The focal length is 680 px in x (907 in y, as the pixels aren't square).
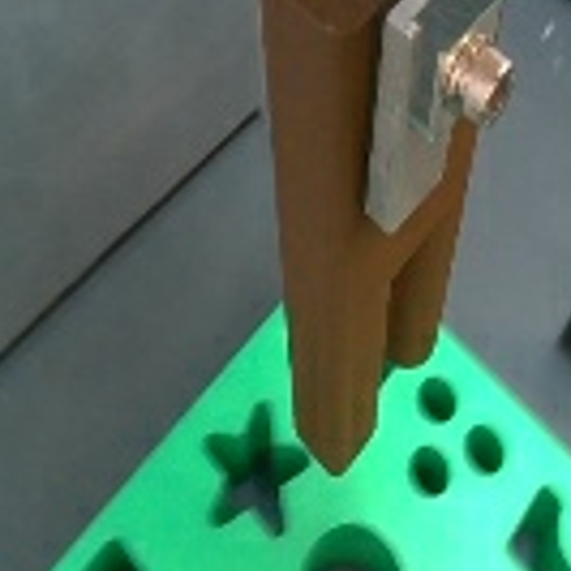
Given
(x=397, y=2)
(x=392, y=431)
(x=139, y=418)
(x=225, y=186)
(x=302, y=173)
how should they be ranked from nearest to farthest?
(x=397, y=2), (x=302, y=173), (x=392, y=431), (x=139, y=418), (x=225, y=186)

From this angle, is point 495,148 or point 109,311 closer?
point 109,311

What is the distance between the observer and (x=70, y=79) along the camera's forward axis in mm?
437

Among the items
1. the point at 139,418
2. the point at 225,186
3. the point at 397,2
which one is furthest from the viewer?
the point at 225,186

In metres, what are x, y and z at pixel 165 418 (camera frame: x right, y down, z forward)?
(-0.074, 0.061, 0.417)

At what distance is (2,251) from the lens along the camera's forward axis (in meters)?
0.423

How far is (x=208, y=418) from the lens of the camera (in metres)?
0.363

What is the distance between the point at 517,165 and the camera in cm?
50.0

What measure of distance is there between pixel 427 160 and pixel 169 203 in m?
0.365

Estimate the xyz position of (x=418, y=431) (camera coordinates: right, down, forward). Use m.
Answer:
(0.071, 0.058, 0.359)

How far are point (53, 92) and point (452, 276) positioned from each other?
279mm

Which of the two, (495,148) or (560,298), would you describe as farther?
(495,148)

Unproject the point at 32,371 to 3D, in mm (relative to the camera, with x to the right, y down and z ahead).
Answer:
(-160, 41, 431)

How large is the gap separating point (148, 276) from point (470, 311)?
0.714 feet

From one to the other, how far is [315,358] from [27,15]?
0.319m

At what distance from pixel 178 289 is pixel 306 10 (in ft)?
1.152

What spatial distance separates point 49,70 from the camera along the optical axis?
0.430 meters

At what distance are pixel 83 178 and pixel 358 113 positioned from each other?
35.3 centimetres

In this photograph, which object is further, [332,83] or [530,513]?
[530,513]

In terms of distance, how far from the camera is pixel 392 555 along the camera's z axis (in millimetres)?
337

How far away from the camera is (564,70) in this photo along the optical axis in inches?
21.30

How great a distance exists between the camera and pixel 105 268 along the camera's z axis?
1.518 feet

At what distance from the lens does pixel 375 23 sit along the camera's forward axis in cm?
11.5
